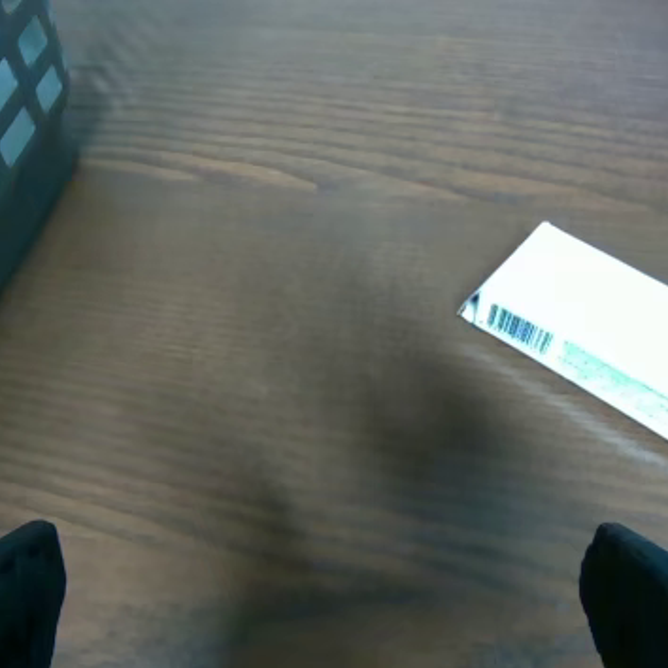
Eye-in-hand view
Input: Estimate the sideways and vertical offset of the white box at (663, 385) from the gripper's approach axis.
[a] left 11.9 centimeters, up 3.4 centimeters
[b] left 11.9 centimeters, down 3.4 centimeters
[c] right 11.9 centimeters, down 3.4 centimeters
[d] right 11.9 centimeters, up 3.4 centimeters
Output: c
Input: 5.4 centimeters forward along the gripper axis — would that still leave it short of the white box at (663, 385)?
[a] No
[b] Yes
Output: b
